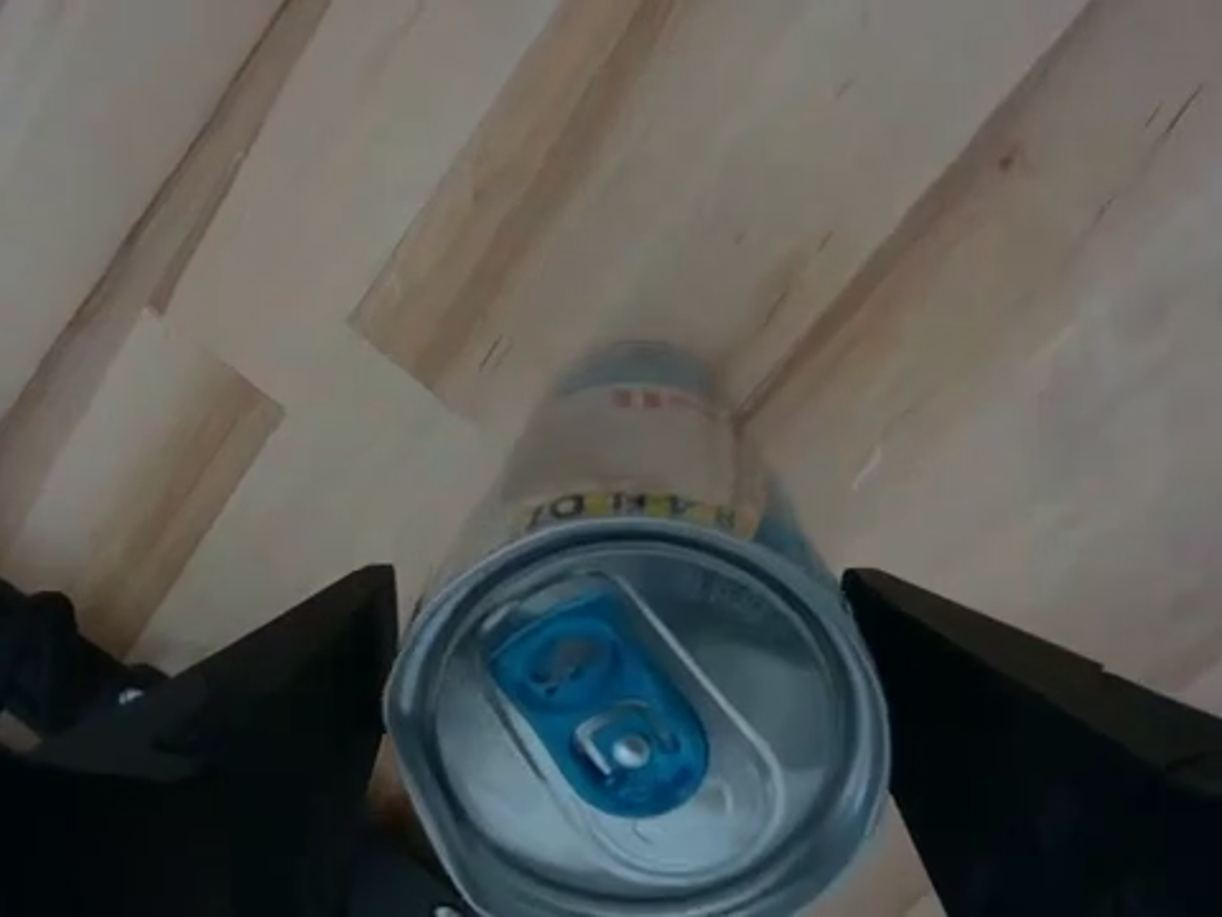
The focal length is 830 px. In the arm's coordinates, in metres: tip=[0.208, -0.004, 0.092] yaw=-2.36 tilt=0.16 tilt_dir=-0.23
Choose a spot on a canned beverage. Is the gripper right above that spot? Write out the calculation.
Canned beverage: pixel (637, 722)
Going straight down, the gripper lands at: (636, 610)
Gap right in the image ≈ 0.001 m
Gap up in the image ≈ -0.004 m
Image right, in the arm's axes = (cos(yaw), sin(yaw)) = (cos(-2.36), sin(-2.36)) = (-0.710, -0.704)
Image up, in the arm's axes = (-sin(yaw), cos(yaw)) = (0.704, -0.710)
Move = gap right × image right + gap up × image up = 0.001 × (-0.710, -0.704) + (-0.004) × (0.704, -0.710) = (-0.004, 0.002) m
Goal = tip + move = (0.208, -0.004) + (-0.004, 0.002) = (0.204, -0.002) m
Length of the move = √((-0.004)² + 0.002²) = 0.004 m
Lined up (within 0.02 m)? 0.004 < 0.02, so yes
